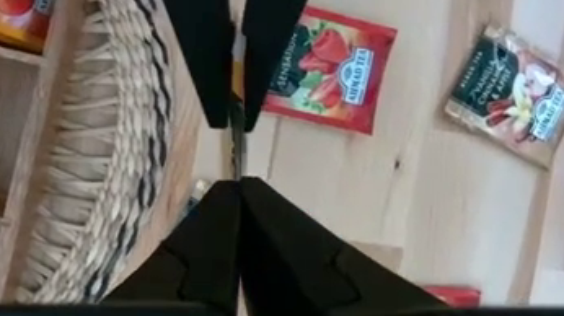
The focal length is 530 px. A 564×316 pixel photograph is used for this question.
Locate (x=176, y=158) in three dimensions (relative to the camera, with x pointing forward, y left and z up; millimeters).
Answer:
(301, 61, 0)

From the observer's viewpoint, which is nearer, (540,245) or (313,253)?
(313,253)

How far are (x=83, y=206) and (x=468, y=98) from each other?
0.772ft

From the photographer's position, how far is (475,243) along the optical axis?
0.352 m

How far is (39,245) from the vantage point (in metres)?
0.283

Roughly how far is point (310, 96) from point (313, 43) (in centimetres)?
3.1

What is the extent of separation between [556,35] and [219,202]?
12.77 inches

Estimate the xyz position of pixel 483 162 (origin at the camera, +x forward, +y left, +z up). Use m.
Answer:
(0.348, -0.120, -0.001)

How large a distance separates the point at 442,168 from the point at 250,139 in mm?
120

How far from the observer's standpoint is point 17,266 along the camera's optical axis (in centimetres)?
25.5

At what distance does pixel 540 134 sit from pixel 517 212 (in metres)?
0.050

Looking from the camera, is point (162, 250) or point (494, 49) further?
point (494, 49)

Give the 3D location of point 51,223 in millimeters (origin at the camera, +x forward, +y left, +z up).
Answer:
(283, 129, -38)

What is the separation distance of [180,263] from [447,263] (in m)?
0.305

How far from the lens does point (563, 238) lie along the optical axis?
36.6 cm

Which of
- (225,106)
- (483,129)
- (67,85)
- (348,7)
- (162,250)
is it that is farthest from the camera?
(483,129)

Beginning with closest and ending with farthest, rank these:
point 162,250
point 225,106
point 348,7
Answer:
point 162,250 → point 225,106 → point 348,7

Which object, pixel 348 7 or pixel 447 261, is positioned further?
pixel 447 261

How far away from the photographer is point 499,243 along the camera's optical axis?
1.169 feet

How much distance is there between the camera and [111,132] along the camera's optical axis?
0.285m

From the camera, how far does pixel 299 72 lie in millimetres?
309

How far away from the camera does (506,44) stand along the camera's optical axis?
1.116ft

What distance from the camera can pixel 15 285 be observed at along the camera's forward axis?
268 millimetres
